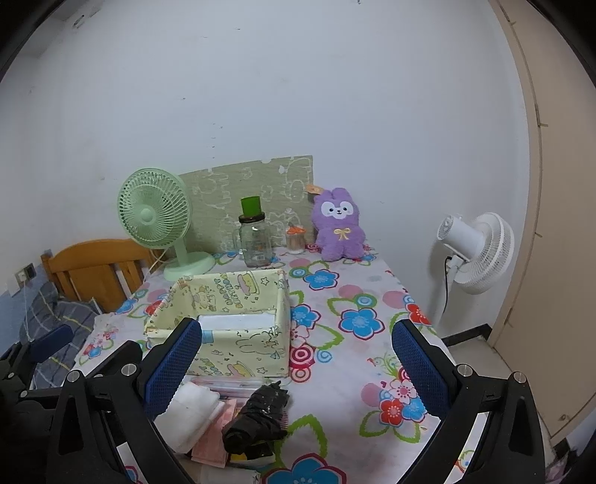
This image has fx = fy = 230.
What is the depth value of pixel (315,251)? 68.8 cm
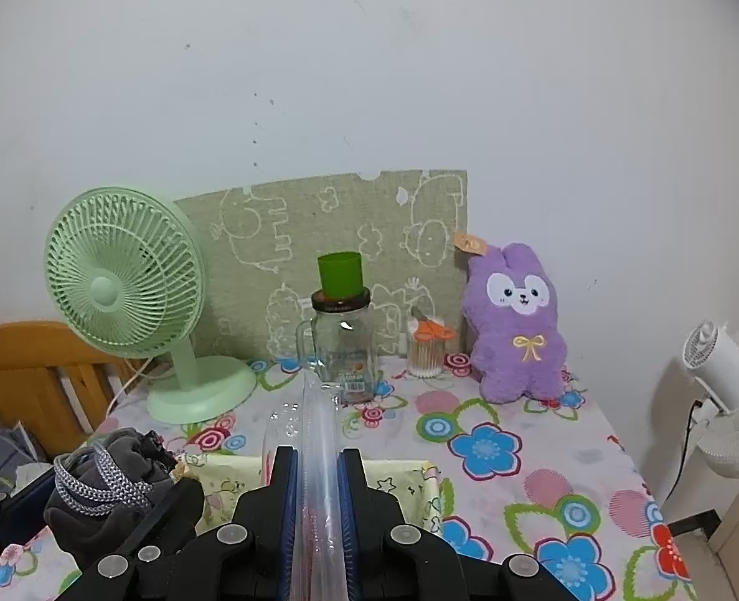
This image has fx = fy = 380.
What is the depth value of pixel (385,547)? 6.5 cm
